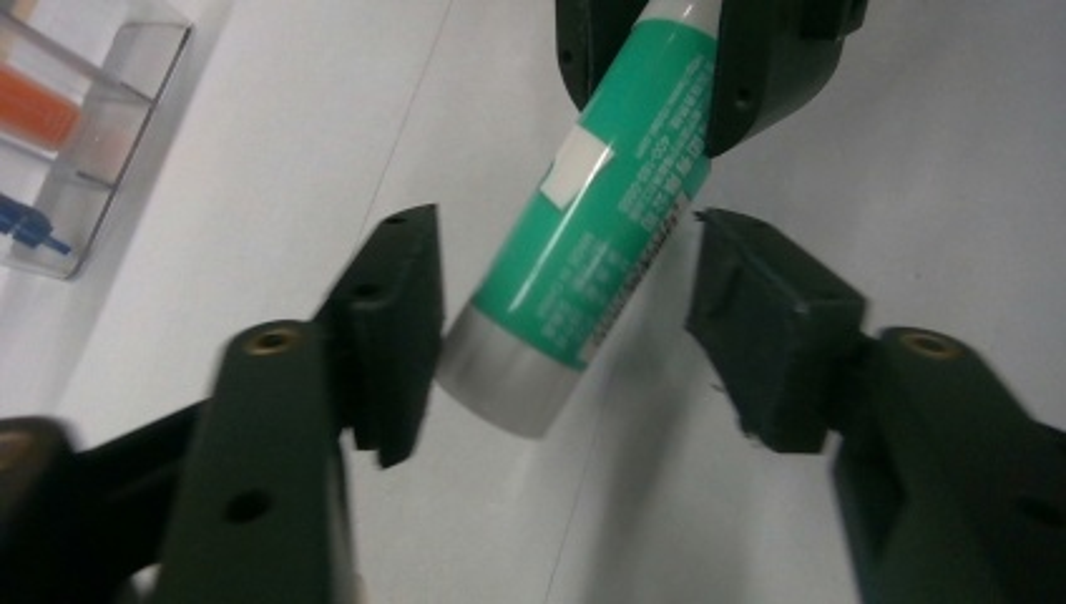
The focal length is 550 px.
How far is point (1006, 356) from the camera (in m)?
0.104
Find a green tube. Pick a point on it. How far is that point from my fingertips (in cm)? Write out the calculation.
Where the fingertips would meet: at (557, 278), depth ≈ 10.8 cm
Green tube: at (604, 227), depth ≈ 8.9 cm
Ahead = object depth - fingertip depth = 8.9 - 10.8 = -1.9 cm
Right of the fingertips ≈ 0.7 cm
Down from the fingertips ≈ -0.8 cm
Total distance = sqrt(ahead^2 + right^2 + down^2) = sqrt((-1.9)^2 + 0.7^2 + (-0.8)^2) = 2.2 cm
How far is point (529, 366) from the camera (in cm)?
9.1
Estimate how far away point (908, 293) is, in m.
0.113
